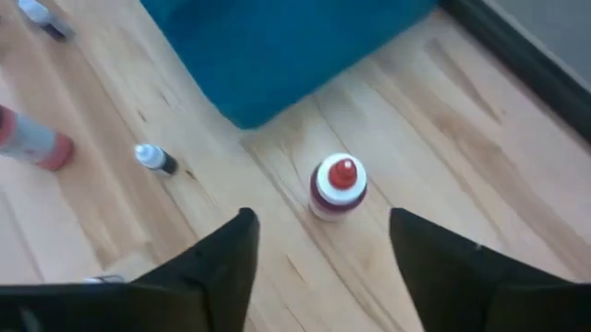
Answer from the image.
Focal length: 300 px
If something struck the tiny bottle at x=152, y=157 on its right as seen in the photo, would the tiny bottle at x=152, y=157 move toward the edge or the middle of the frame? the edge
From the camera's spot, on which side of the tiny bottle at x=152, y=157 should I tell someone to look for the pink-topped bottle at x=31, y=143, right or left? left
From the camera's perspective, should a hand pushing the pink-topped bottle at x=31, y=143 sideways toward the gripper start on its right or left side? left
